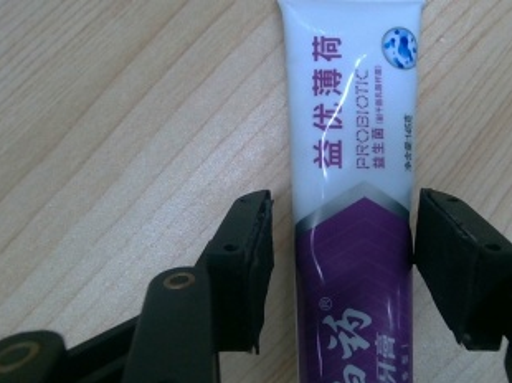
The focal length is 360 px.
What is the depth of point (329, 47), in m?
0.10
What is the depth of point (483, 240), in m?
0.07
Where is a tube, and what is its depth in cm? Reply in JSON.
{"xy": [354, 205], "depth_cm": 9.9}
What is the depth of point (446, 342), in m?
0.12
